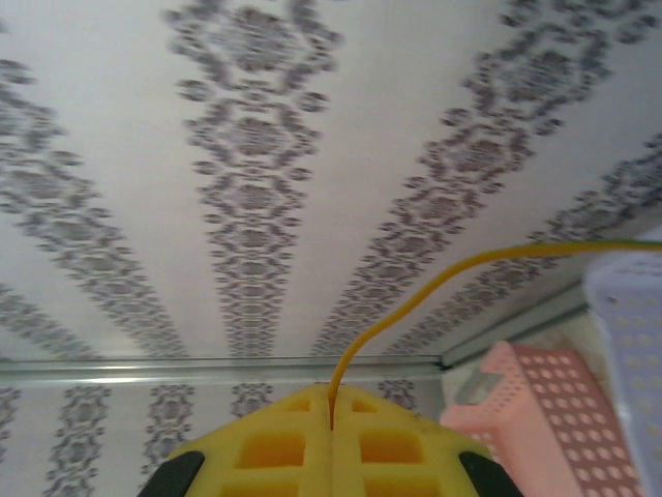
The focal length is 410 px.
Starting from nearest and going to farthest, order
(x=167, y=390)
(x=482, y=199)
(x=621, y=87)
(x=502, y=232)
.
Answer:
(x=621, y=87), (x=482, y=199), (x=502, y=232), (x=167, y=390)

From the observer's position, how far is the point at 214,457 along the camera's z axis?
63mm

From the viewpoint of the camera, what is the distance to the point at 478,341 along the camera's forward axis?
24.77 inches

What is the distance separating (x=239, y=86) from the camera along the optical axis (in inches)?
7.63

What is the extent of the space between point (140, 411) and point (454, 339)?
0.54 m

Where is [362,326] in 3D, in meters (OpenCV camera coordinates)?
(0.044, 0.105, 0.579)

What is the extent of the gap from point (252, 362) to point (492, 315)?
1.346 feet

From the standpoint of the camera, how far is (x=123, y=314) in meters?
0.48

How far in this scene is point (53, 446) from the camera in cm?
63.1

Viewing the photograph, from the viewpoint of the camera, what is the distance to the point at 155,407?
26.74 inches

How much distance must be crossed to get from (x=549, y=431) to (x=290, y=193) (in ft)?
0.97

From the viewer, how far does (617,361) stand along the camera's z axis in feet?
0.93

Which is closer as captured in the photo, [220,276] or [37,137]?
[37,137]

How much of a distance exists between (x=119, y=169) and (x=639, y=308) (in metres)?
0.38

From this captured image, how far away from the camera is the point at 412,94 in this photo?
20.3 cm

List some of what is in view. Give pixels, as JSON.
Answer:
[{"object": "yellow cable", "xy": [486, 256]}]

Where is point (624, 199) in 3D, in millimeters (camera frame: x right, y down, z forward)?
(217, -40, 299)

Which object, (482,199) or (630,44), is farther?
(482,199)
